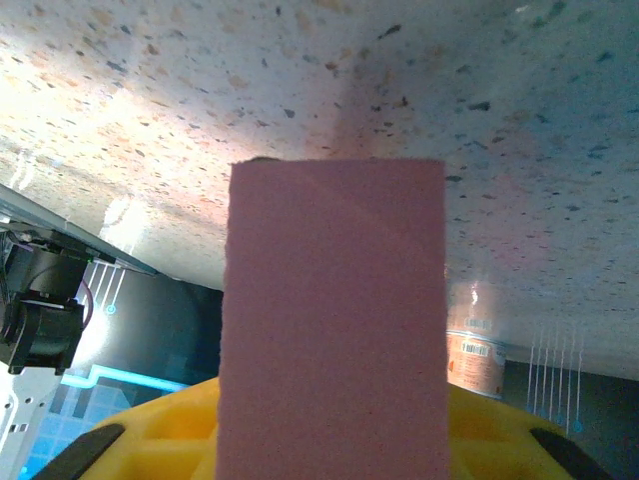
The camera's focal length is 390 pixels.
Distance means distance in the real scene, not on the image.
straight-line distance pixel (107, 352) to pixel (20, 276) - 34 cm.
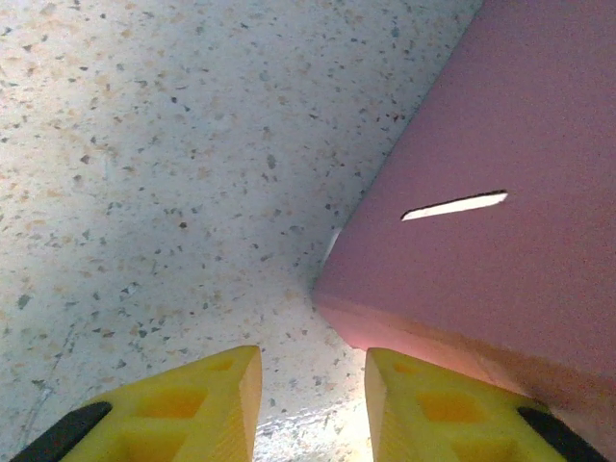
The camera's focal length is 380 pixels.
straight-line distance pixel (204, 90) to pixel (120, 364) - 10 cm.
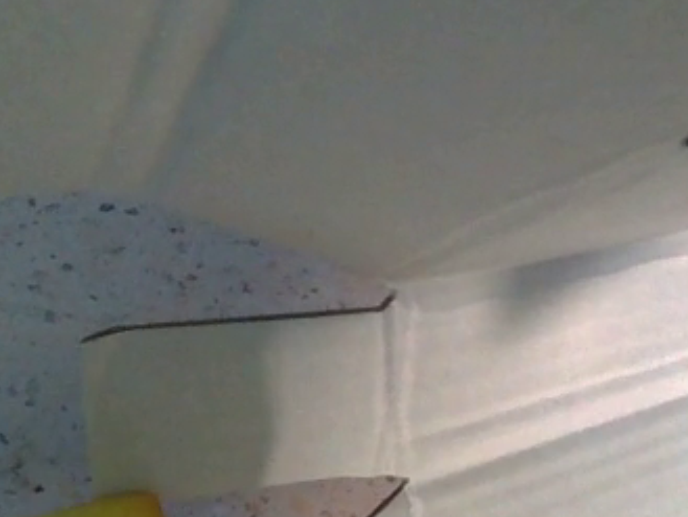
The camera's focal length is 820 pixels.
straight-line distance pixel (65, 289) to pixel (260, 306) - 4 cm.
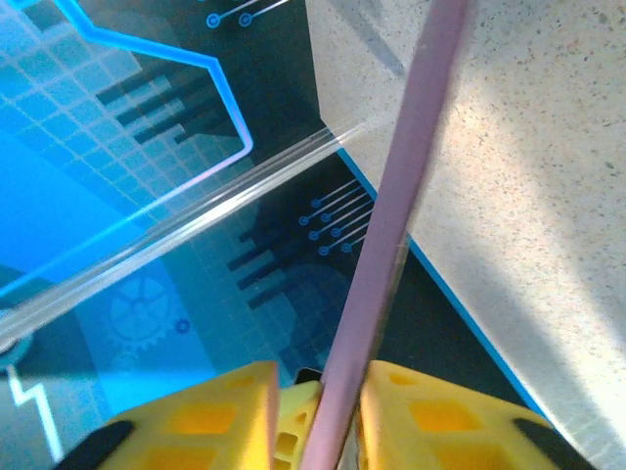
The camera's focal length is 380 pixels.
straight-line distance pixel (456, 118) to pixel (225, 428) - 35 cm.
